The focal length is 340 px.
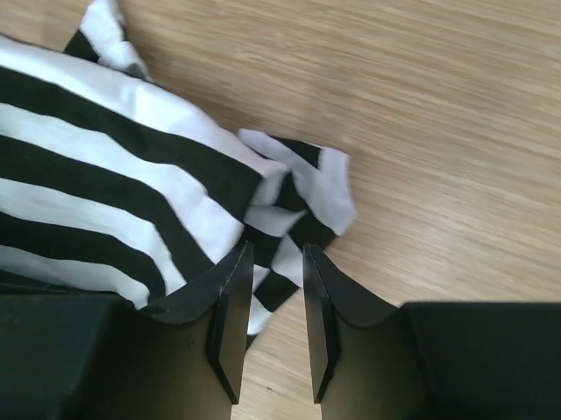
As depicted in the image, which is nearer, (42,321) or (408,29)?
(42,321)

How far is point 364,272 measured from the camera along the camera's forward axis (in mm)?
177

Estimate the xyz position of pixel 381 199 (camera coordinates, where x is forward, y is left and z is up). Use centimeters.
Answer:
(16.7, -4.9, 0.5)

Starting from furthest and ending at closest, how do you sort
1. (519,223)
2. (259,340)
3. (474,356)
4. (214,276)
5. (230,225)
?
(259,340), (519,223), (230,225), (214,276), (474,356)

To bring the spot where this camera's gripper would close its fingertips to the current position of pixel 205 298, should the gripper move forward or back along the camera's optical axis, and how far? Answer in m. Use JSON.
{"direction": "back", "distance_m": 0.066}

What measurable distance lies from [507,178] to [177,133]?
0.479 ft

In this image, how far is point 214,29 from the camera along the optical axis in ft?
0.550

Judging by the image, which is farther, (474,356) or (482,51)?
(482,51)

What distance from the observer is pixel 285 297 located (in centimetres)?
18.4

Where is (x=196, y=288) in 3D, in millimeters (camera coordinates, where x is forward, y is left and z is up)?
(92, 23, -21)

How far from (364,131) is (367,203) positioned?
3.5 cm

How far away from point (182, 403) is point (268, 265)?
0.377 feet

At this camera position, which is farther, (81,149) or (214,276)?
(81,149)

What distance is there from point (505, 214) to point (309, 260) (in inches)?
3.92

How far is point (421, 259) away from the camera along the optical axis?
0.169m

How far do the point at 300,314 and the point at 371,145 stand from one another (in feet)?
0.324

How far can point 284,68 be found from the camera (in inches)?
6.47

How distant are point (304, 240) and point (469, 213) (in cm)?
7.8

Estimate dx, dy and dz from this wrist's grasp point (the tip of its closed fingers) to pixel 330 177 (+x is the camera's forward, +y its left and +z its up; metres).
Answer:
(0.009, -0.025, 0.033)

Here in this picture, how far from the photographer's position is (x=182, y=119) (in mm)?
143

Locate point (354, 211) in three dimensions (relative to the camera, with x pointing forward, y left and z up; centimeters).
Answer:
(16.1, -3.4, -0.1)

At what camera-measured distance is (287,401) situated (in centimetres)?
20.6

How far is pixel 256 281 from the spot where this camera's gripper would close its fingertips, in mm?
36

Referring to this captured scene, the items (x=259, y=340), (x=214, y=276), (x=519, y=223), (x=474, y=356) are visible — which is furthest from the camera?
(x=259, y=340)

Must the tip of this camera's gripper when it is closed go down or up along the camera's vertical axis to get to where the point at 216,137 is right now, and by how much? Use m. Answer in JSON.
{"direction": "up", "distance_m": 0.047}

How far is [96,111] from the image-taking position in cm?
14.5

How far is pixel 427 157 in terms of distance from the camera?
0.158 m
